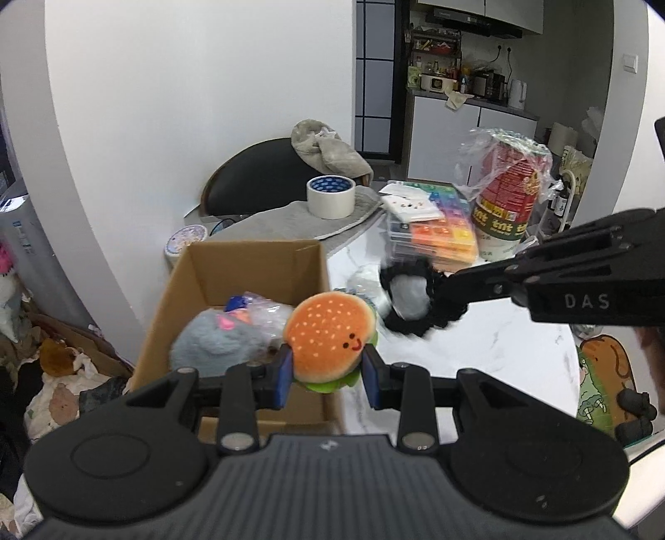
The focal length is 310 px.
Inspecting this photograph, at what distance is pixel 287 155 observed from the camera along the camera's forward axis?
0.88 meters

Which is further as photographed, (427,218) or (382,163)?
(382,163)

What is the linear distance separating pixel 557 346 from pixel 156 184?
901 mm

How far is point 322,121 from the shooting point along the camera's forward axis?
890mm

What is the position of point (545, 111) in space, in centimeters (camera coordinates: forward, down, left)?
(185.4, -142.3, -187.0)

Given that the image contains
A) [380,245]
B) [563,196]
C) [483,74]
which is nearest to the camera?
[380,245]

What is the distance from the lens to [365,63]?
6.826ft

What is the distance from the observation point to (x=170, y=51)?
578 millimetres

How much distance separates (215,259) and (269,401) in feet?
0.87

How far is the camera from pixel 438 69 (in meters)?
1.87

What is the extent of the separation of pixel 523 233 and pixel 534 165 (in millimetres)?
126

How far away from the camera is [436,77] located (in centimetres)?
168.8

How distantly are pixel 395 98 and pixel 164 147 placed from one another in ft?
7.05

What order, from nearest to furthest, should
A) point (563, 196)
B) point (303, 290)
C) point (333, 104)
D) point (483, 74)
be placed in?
1. point (303, 290)
2. point (333, 104)
3. point (563, 196)
4. point (483, 74)

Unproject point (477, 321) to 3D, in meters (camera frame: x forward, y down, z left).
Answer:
(0.366, 0.058, -0.196)

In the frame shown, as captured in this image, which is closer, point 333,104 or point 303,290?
point 303,290

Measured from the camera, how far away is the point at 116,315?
0.68 m

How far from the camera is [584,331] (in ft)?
3.62

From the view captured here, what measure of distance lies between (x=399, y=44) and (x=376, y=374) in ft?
8.68

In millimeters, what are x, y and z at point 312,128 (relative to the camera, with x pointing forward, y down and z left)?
(864, -455, 46)

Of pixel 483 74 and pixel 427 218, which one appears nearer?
pixel 427 218

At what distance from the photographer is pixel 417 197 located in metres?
0.47

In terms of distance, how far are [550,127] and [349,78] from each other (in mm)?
2284
